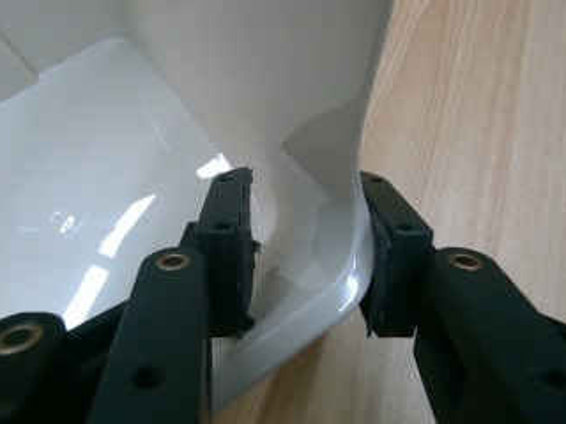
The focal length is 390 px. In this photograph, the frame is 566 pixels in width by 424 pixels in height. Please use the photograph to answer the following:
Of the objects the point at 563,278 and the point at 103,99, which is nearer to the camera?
the point at 563,278

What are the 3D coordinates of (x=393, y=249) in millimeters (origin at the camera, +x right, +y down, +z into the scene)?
(22, 8, 79)

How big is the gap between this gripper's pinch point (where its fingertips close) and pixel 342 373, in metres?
0.05

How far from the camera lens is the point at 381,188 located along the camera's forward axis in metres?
0.10

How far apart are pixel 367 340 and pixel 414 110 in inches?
3.68

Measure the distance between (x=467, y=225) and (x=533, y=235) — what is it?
2.2 cm

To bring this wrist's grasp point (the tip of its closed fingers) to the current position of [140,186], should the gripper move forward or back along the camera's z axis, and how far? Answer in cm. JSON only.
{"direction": "forward", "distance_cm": 2.8}

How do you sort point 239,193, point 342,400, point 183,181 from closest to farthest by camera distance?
point 239,193, point 342,400, point 183,181

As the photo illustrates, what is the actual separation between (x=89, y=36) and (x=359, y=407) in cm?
18.2

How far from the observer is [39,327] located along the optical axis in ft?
0.20

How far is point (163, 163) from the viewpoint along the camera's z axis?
0.14m

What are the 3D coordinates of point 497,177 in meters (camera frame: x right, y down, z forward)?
(0.081, -0.013, 0.146)

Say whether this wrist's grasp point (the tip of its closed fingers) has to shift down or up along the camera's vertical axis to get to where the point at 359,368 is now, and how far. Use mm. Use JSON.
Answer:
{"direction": "down", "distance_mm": 47}

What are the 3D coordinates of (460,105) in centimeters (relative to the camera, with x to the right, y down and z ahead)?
(7.3, -4.4, 15.9)

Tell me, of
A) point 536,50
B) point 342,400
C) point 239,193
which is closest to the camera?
point 239,193

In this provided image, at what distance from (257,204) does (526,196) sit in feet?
0.32

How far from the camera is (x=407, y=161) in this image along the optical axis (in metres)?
0.15

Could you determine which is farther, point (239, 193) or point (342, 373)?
point (342, 373)

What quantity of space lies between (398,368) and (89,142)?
5.52 inches

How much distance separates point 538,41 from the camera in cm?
17.0

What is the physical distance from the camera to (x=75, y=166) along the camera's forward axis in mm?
144

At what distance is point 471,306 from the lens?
0.06m

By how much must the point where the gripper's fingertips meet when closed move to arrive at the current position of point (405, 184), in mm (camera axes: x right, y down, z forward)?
(39, -12, 34)

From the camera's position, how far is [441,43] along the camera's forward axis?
0.17 meters

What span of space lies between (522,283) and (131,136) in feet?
0.50

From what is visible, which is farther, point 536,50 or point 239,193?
point 536,50

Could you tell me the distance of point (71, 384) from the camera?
0.198 ft
